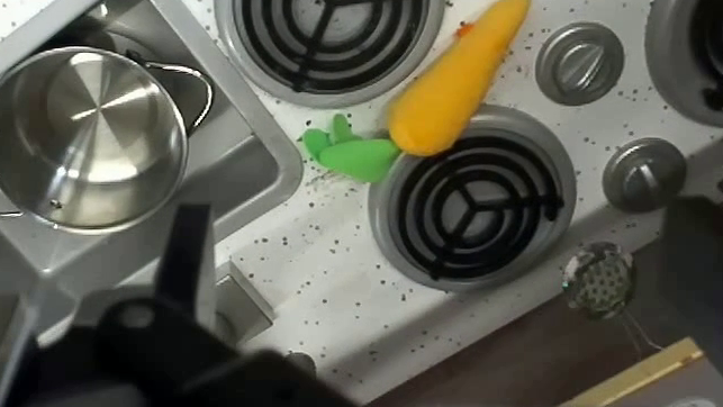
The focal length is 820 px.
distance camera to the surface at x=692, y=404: 26.8 centimeters.
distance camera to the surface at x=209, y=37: 47.6 centimeters.
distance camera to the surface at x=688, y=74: 50.3 centimeters.
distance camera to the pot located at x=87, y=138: 52.0 centimeters.
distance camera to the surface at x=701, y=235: 15.5 centimeters.
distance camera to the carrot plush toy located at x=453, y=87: 48.1 centimeters.
